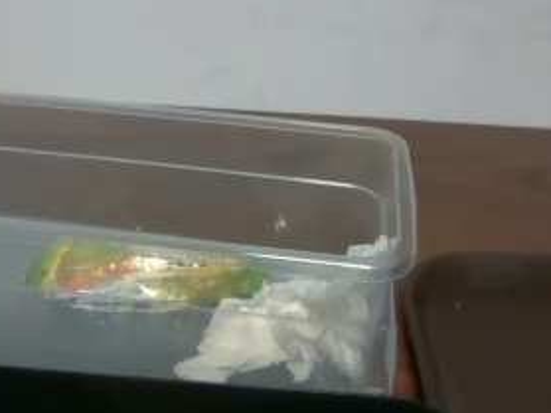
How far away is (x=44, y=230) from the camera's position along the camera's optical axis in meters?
0.249

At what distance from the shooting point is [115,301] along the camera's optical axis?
27.5 cm

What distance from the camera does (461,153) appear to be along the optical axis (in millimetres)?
553

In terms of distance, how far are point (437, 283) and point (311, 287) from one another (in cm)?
14.6

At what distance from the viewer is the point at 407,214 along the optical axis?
274mm

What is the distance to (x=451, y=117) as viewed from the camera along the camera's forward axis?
1.974 feet

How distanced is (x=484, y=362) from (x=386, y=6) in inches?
13.24

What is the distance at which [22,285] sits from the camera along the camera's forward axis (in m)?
0.275

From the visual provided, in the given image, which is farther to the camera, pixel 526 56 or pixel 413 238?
pixel 526 56

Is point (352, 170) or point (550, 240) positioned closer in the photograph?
point (352, 170)

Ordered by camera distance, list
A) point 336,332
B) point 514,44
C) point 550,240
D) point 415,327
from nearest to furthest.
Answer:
point 336,332 < point 415,327 < point 550,240 < point 514,44

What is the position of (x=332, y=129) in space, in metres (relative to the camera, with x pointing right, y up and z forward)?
(0.030, 0.041, 0.344)

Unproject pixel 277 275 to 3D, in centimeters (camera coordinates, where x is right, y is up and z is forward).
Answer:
(0.1, -2.8, 25.8)

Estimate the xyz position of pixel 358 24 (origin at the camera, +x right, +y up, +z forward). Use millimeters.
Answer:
(72, 159, 564)

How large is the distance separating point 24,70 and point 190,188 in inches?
12.06

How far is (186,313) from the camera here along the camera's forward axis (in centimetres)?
27.4

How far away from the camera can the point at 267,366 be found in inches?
11.49

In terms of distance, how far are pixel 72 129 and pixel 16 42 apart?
10.46 inches

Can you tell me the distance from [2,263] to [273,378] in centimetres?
13.0

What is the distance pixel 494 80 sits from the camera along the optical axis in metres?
0.581

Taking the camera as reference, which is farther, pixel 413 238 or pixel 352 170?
pixel 352 170

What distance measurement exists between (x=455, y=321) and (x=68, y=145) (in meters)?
0.249

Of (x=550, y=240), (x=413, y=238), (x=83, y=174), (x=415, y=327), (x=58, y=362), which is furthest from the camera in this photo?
(x=550, y=240)
